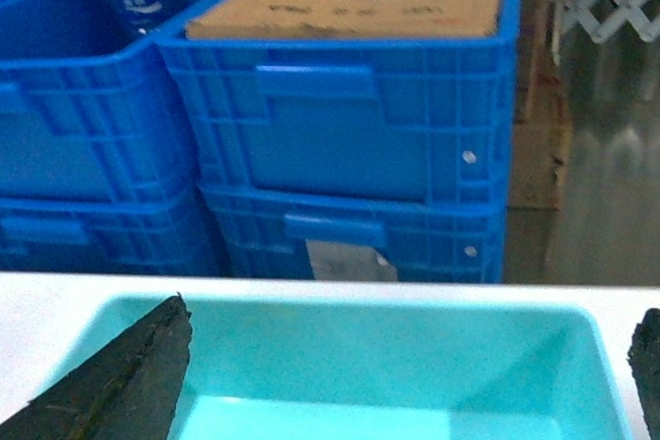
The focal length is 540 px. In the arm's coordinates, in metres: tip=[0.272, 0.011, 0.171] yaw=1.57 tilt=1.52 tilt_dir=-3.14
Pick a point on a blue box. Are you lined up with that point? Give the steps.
Blue box: pixel (555, 324)
Going straight down, the gripper lands: below the image
Gap right in the image ≈ 0.089 m
Gap up in the image ≈ 0.162 m
Image right, in the arm's axes = (cos(yaw), sin(yaw)) = (cos(1.57), sin(1.57)) = (0.001, 1.000)
Image up, in the arm's axes = (-sin(yaw), cos(yaw)) = (-1.000, 0.001)
Move = gap right × image right + gap up × image up = 0.089 × (0.001, 1.000) + 0.162 × (-1.000, 0.001) = (-0.162, 0.089) m
Target = tip + move = (0.272, 0.011) + (-0.162, 0.089) = (0.110, 0.100) m
Length of the move = √((-0.162)² + 0.089²) = 0.185 m
Lined up (within 0.02 m)? 0.185 ≥ 0.02, so no
